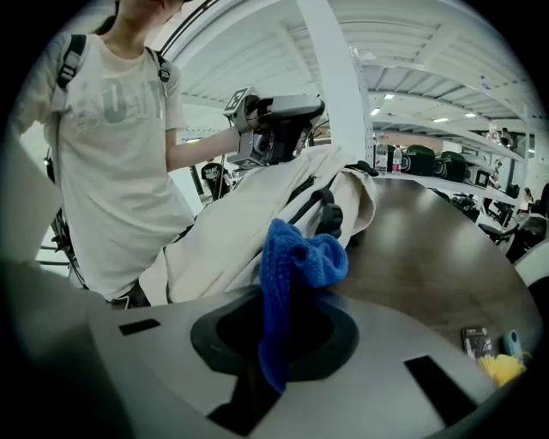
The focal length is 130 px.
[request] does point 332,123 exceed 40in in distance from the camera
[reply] No.
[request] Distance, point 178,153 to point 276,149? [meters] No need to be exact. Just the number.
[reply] 0.26
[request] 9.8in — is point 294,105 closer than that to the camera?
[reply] Yes.
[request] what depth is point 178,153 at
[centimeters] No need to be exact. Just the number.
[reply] 26
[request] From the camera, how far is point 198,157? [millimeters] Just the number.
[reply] 268
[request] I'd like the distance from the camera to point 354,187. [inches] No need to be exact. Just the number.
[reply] 7
